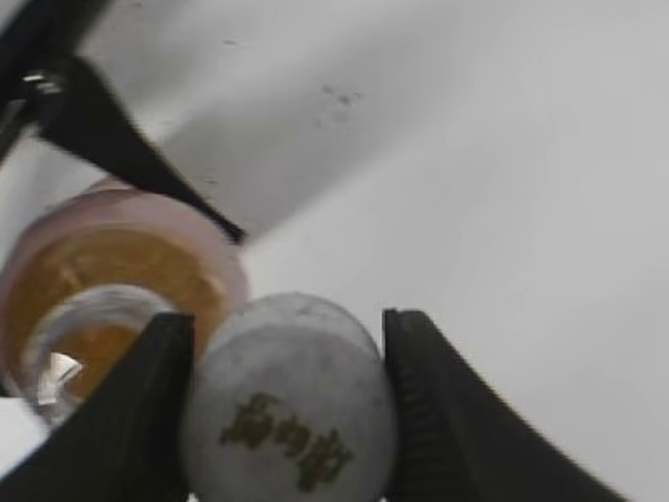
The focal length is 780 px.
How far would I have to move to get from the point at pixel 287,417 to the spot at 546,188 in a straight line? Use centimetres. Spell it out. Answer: thirty centimetres
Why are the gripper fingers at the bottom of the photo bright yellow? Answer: They aren't yellow; they're dark
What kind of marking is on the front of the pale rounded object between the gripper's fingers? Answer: Brownish, character-like marks
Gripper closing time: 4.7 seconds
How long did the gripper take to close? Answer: The gripper took 4.7 seconds to close.
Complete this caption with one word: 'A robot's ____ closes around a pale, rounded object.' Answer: gripper
